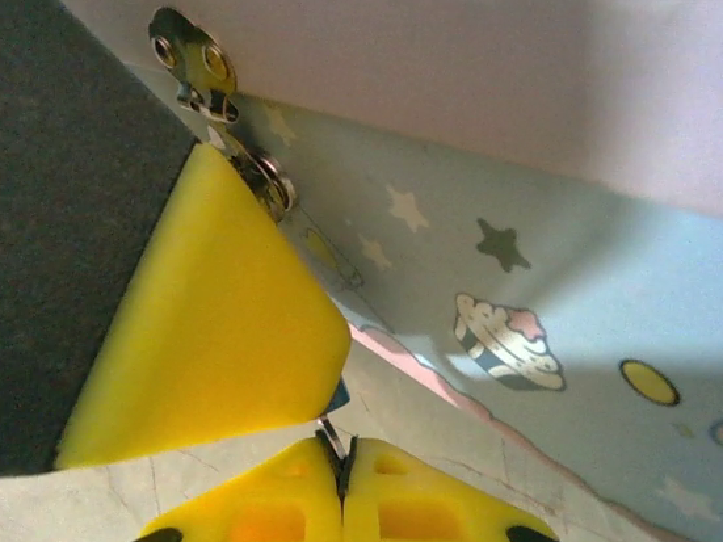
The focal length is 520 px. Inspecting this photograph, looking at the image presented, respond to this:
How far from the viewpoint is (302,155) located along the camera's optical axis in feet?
0.227

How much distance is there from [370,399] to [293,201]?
7.8cm

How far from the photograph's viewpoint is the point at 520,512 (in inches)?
2.65

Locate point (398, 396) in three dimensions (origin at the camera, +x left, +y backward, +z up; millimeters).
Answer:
(-10, -139, -34)

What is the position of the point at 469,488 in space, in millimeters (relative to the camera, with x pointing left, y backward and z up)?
(-15, -73, -31)

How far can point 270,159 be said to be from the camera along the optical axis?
75 mm

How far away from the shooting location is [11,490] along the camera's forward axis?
182 mm

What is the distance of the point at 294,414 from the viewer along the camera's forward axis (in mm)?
69

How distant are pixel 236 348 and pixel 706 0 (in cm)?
5.0

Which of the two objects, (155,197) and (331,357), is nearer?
(155,197)

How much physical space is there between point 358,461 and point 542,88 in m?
0.062

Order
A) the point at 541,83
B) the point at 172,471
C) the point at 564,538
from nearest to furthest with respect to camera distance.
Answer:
the point at 541,83 < the point at 564,538 < the point at 172,471

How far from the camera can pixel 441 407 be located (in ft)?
0.434

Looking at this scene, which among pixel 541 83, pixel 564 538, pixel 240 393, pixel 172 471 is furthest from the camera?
pixel 172 471

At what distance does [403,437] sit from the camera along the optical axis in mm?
132

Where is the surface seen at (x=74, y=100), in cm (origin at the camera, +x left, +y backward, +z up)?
(2.6, -4.6, 1.6)

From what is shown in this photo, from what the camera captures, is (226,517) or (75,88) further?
(226,517)

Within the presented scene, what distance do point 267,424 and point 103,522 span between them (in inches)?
5.12

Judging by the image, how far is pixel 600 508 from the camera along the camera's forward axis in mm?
106

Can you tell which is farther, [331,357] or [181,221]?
[331,357]

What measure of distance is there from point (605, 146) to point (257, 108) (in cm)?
4.4

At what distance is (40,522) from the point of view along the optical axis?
16.8cm
